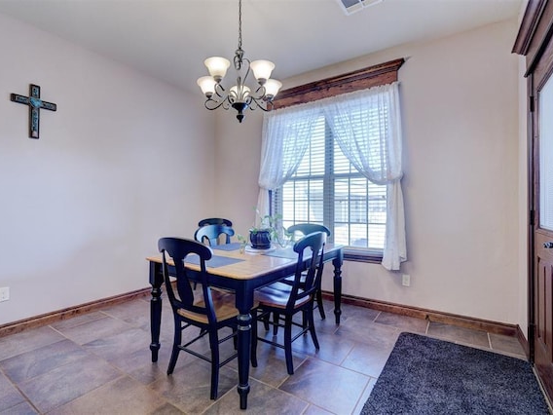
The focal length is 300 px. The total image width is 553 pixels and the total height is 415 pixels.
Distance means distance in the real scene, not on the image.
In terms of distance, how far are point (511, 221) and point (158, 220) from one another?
12.3 feet

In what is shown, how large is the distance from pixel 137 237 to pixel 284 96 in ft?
8.31

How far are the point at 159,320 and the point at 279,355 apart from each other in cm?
92

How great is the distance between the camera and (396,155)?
3.06m

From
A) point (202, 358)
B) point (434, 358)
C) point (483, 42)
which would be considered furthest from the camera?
point (483, 42)

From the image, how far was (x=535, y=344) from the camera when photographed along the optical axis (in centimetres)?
208

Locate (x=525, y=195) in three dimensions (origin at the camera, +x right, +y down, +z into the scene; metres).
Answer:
(1.91, -0.09, 2.38)

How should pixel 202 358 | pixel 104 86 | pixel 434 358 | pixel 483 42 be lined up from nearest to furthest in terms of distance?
pixel 202 358
pixel 434 358
pixel 483 42
pixel 104 86

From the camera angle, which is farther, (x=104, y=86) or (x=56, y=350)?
(x=104, y=86)

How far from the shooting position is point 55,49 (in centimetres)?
285

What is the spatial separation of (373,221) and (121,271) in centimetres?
292

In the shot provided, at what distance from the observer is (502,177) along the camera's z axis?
8.78ft

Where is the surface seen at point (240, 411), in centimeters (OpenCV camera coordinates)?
(-20, 111, 165)

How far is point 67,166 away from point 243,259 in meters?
2.12

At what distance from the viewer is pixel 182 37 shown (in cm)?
291

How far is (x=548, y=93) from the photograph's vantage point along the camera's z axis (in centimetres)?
183

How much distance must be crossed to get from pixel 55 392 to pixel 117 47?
306cm

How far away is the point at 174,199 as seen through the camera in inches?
160

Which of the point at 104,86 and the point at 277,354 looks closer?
the point at 277,354

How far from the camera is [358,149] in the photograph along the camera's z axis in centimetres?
328

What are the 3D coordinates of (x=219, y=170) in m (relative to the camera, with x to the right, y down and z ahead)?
(-0.87, -0.55, 4.57)

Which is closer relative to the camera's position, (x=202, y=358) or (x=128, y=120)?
(x=202, y=358)

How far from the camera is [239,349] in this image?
5.55ft
